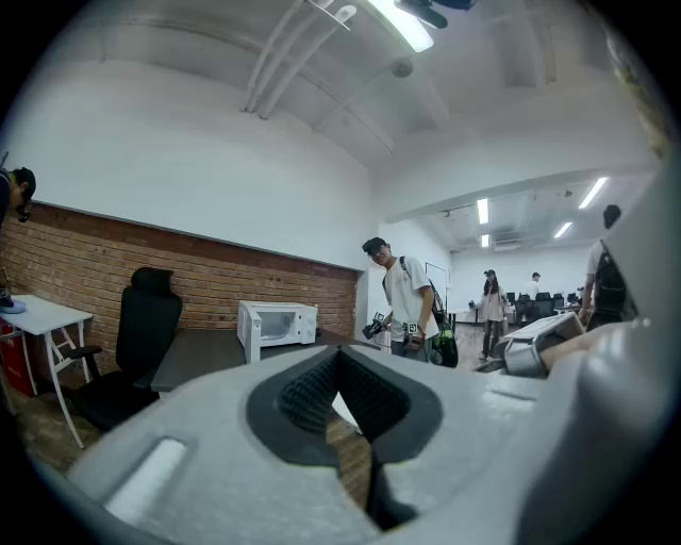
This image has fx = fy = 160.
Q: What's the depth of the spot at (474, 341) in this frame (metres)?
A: Approximately 2.64 m
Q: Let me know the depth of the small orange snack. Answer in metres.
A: I can't tell, because I don't see any small orange snack.
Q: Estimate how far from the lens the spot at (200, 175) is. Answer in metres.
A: Approximately 0.89 m
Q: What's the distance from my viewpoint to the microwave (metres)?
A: Approximately 1.14 m
